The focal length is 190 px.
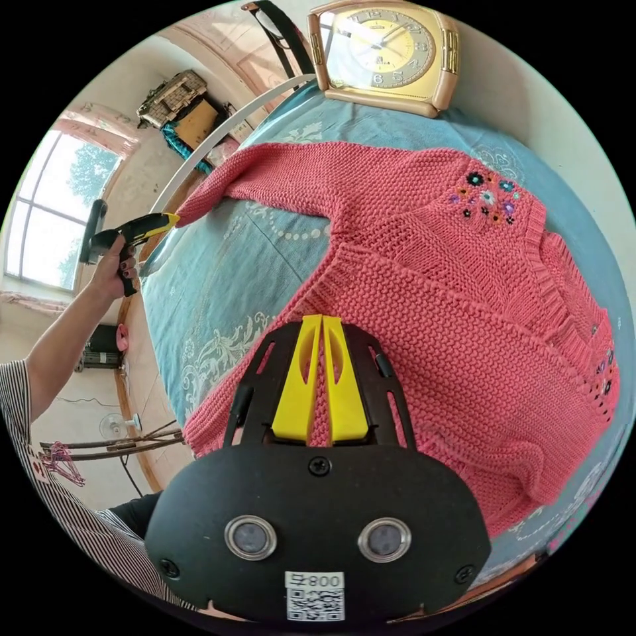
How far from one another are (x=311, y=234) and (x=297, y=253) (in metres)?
0.030

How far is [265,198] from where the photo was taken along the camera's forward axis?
0.244 m

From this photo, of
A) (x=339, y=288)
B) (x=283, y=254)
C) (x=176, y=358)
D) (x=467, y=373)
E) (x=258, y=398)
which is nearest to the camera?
(x=258, y=398)

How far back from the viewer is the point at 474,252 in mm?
137

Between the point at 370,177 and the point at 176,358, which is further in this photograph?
the point at 176,358

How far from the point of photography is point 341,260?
169 millimetres

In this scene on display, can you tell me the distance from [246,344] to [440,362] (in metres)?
0.228

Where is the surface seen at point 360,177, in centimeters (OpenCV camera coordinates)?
(5.1, -18.4, 18.9)

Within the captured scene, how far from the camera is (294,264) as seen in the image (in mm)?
225

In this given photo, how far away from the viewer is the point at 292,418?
0.063 m

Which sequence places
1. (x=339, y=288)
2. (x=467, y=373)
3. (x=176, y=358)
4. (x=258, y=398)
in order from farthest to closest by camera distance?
(x=176, y=358) > (x=339, y=288) > (x=467, y=373) > (x=258, y=398)

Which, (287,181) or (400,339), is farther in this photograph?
(287,181)

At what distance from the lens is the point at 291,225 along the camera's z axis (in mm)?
235

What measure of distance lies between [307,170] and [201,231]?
265 millimetres

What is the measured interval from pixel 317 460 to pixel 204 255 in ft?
1.271

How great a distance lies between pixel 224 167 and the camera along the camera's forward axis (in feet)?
0.831

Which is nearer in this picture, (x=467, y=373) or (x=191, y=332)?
(x=467, y=373)

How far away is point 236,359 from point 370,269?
0.686ft

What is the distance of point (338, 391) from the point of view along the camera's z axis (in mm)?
73

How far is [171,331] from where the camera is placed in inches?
12.68

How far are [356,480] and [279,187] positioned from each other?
1.057ft

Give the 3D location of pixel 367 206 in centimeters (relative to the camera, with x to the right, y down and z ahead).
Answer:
(5.0, -12.5, 17.3)

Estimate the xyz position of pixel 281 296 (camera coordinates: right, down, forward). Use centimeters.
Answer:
(-4.9, -3.3, 22.6)
